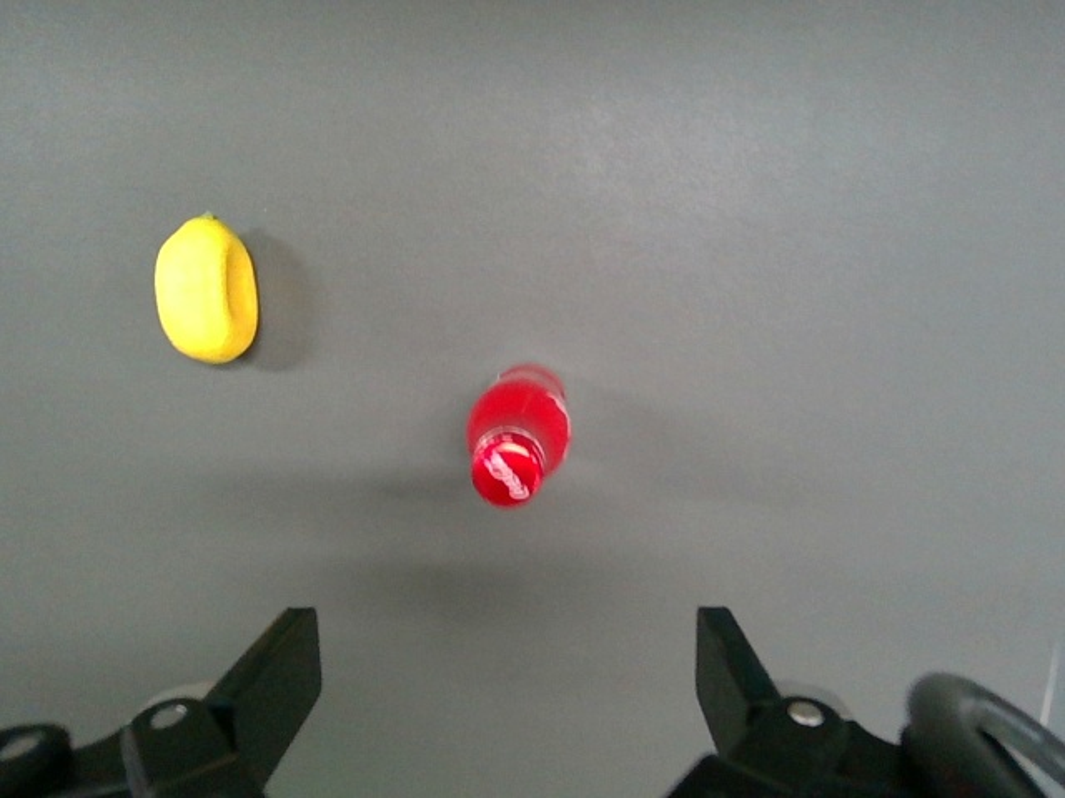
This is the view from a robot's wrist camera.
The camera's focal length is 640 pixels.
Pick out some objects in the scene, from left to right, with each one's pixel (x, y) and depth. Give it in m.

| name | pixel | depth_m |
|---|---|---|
| yellow lemon | [205, 290] | 0.362 |
| red bottle | [518, 434] | 0.239 |

